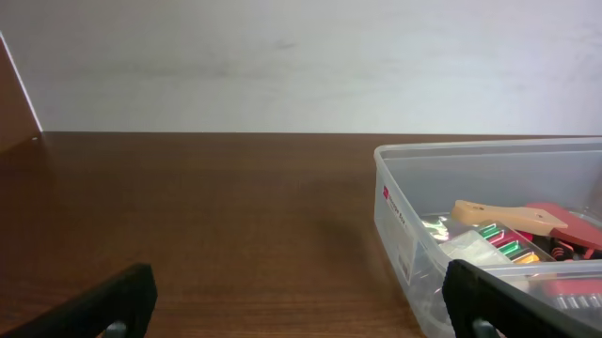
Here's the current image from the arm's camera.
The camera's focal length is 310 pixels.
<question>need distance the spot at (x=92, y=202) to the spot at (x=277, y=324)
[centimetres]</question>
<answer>About 32.2 centimetres.</answer>
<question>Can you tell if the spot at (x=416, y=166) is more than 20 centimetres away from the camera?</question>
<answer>Yep.</answer>
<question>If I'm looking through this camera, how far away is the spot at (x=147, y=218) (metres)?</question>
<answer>About 0.392 metres.</answer>
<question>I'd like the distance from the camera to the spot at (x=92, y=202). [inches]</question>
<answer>About 16.5 inches.</answer>
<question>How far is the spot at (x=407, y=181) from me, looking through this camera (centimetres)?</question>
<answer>About 36.3 centimetres.</answer>
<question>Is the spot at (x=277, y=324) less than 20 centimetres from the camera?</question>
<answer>Nope.</answer>
